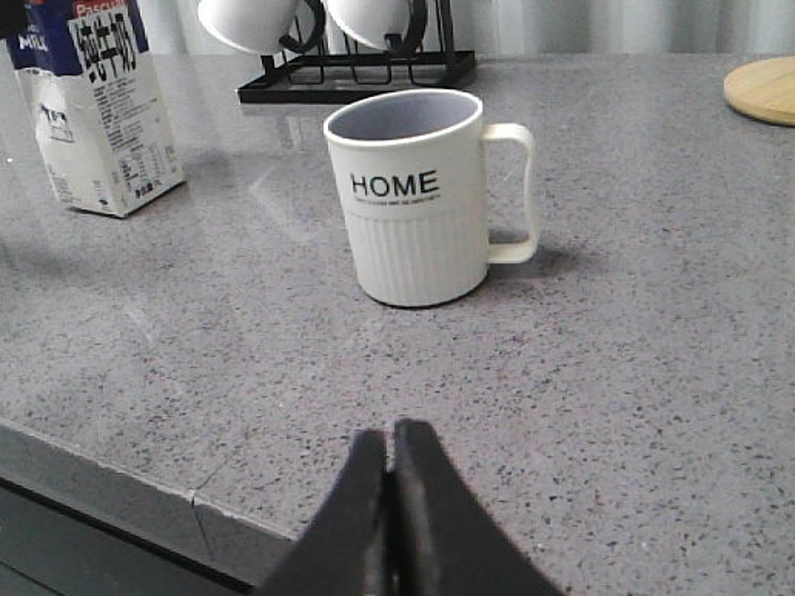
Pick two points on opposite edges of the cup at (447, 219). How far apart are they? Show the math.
Physical size: about 11.0 cm
Edge pixels: (417, 89), (465, 295)
Size in pixels = sqrt((465 - 417)^2 + (295 - 89)^2) = 212 px
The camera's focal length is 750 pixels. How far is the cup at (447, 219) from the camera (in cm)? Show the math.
Depth = focal length * physical size / size in pixels = 750 * 11.0 / 212 = 38.9 cm
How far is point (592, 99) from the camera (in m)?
0.630
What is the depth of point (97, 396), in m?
0.371
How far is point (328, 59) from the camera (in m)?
0.860
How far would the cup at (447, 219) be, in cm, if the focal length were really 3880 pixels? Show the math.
Depth = focal length * physical size / size in pixels = 3880 * 11.0 / 212 = 201.3 cm
